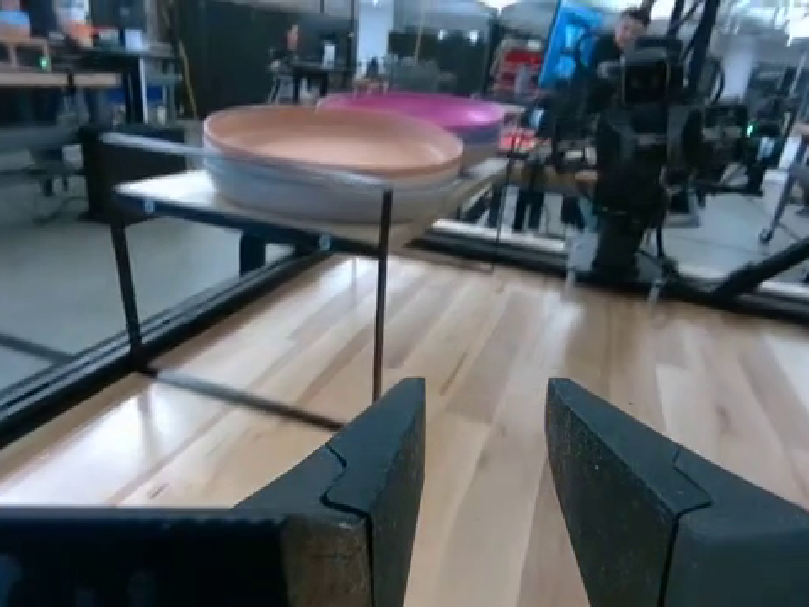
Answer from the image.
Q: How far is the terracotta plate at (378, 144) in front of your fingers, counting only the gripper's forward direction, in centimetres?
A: About 37.5 centimetres along the axis.
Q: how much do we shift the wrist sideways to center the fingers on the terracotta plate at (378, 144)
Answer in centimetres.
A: I'd say 6.5 centimetres to the left.
